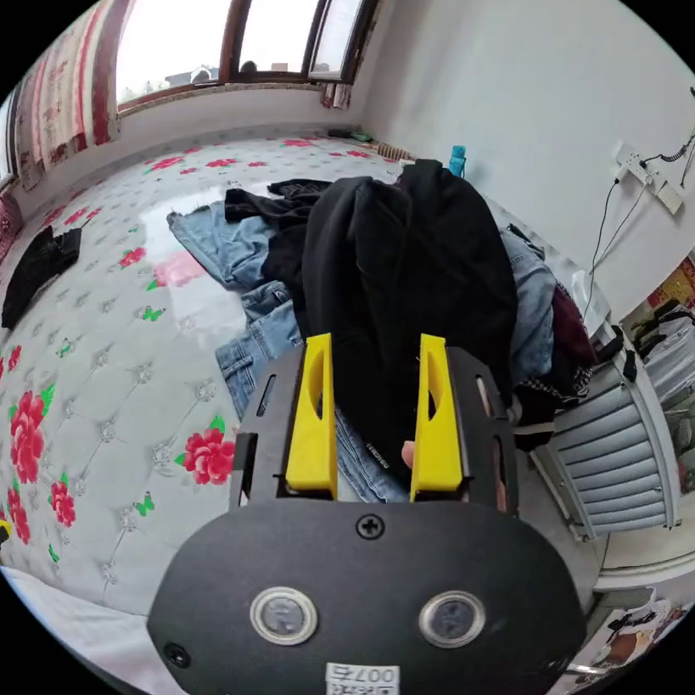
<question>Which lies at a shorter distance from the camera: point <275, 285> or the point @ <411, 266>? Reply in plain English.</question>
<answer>Closer: the point @ <411, 266></answer>
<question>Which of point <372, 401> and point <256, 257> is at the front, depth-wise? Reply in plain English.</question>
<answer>The closer one is point <372, 401>.</answer>
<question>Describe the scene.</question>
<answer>A fisheye view shows a room with a large pale surface patterned with red flowers and green butterflies, on which dark clothes and denim are heaped. A gripper with yellow fingers is in the foreground. Behind are a window with a striped curtain and a white wall with a power strip.</answer>
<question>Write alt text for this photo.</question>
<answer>A black gripper with yellow fingers reaches toward a pile of dark clothes and denim on a floral surface.</answer>
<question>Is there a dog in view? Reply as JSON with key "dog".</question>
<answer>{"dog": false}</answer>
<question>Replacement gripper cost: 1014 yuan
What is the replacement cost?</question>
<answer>1014 yuan</answer>
